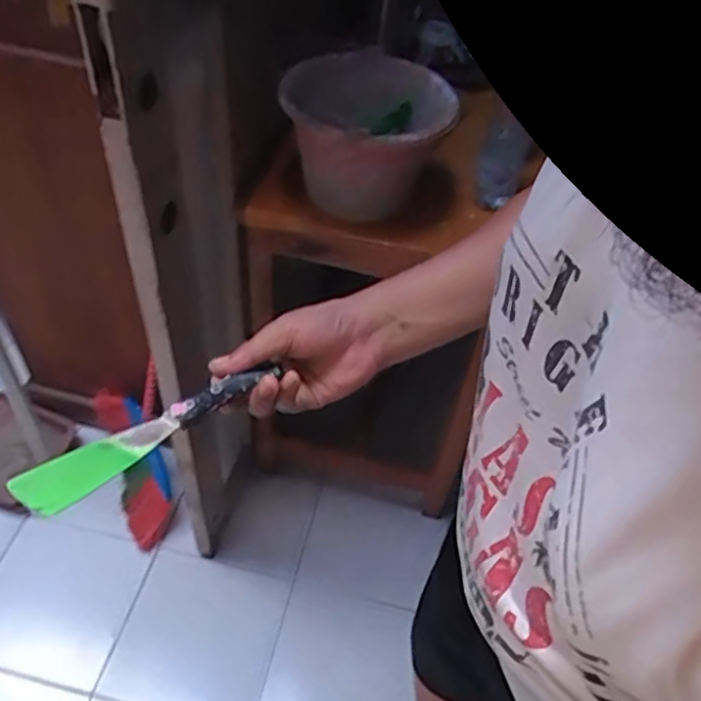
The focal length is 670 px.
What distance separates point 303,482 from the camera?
1507 mm

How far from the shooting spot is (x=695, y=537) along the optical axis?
8.65 inches

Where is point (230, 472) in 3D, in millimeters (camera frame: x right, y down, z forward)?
(-255, 259, 1421)

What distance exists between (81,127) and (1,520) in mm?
883

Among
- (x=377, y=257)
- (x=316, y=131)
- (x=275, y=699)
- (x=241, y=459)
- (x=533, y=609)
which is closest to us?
(x=533, y=609)

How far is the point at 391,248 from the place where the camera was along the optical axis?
1007mm

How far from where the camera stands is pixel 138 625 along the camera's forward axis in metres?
1.335

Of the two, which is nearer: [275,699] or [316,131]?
[316,131]

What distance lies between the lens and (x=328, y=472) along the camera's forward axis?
1484 mm

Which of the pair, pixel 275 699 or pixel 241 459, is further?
pixel 241 459

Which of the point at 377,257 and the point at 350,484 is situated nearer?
the point at 377,257

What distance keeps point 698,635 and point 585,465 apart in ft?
0.265

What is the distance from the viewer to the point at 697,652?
0.219 meters

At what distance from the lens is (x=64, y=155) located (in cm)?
105.0

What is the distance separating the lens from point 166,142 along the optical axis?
0.756 m

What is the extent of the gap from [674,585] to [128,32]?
0.641 meters

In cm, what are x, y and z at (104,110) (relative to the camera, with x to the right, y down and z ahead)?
(-24.2, -23.6, 65.8)

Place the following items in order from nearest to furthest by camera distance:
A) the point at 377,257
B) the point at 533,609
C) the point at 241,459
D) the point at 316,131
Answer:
the point at 533,609 < the point at 316,131 < the point at 377,257 < the point at 241,459

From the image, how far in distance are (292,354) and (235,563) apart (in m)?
1.023

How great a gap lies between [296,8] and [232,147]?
0.945ft

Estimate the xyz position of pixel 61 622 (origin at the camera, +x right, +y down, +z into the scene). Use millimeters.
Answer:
(-576, 541, 1333)

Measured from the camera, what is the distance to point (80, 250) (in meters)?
1.181

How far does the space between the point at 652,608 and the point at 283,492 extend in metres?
1.302
